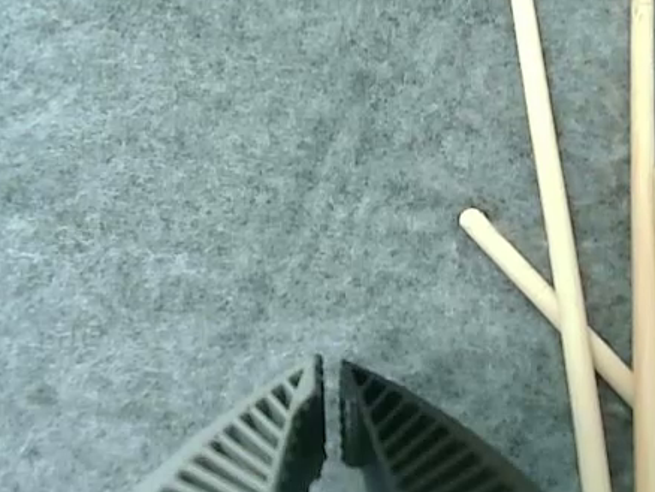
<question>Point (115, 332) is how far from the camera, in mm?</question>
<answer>160 millimetres, roughly.</answer>
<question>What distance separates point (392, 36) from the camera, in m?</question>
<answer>About 0.177 metres from the camera.</answer>
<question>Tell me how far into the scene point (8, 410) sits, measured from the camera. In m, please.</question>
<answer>Point (8, 410) sits about 0.157 metres away.</answer>
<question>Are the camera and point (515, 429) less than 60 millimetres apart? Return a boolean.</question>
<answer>False</answer>
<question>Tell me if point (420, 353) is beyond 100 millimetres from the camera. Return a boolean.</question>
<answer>True</answer>
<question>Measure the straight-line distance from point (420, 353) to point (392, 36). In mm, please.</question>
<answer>It comes to 83 millimetres.</answer>
